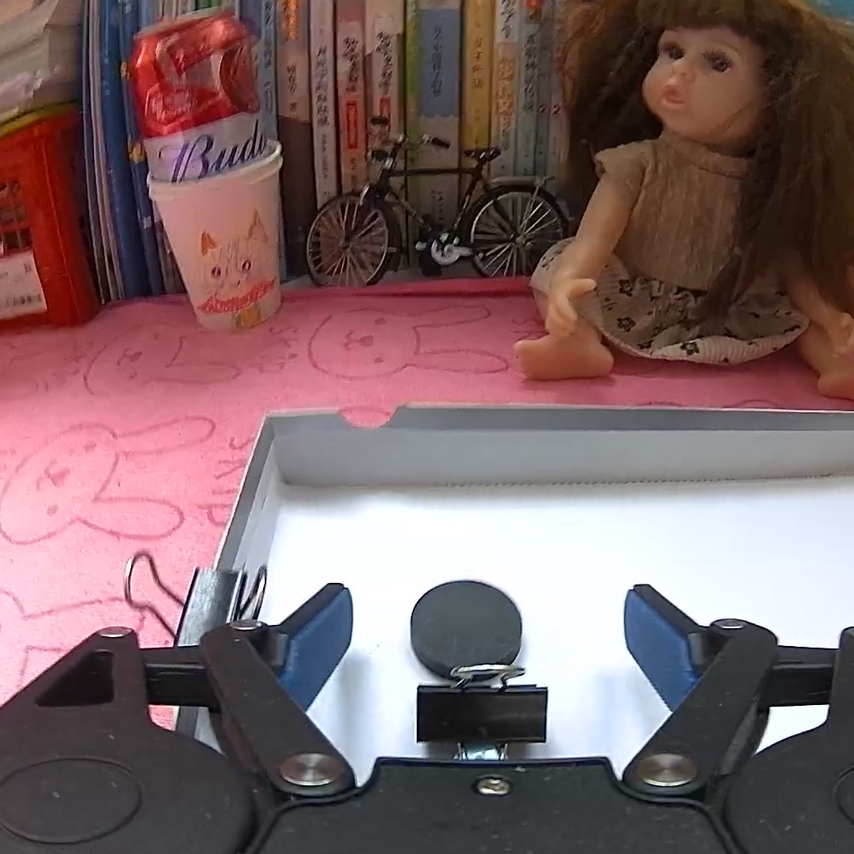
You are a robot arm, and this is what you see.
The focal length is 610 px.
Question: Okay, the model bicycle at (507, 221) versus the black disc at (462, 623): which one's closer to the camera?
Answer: It's the black disc.

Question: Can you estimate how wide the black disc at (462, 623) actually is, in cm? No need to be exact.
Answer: Approximately 3 cm.

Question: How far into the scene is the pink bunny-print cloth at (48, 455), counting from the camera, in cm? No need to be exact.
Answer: I'd say 23 cm.

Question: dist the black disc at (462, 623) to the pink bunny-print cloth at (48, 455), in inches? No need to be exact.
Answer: Close to 9 in.

